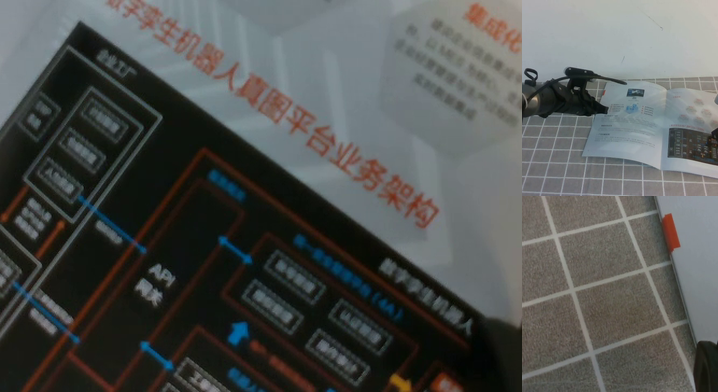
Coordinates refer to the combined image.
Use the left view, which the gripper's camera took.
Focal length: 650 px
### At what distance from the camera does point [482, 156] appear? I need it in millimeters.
Approximately 140 mm.

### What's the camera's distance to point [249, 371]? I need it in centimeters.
Roughly 13.9 cm from the viewpoint.

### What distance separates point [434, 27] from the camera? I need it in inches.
Roughly 5.8 in from the viewpoint.

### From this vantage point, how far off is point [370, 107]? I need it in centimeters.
Depth: 14.6 cm.

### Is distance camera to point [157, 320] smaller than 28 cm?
yes

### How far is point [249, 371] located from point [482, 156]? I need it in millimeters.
I get 68 mm.

